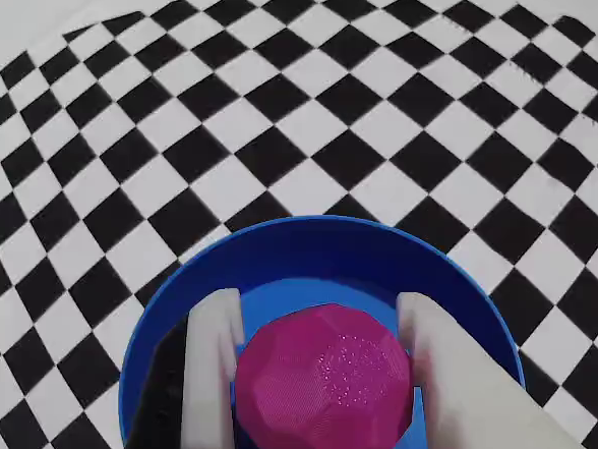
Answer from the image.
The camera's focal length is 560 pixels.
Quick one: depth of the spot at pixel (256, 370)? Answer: 10.0 centimeters
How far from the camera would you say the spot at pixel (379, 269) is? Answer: 16.2 centimeters
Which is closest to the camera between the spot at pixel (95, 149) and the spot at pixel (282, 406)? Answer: the spot at pixel (282, 406)
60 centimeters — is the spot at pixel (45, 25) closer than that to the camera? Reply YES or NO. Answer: YES
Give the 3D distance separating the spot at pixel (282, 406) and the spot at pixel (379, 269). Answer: 7.6 centimeters
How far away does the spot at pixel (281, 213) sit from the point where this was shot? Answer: 19.1 centimeters
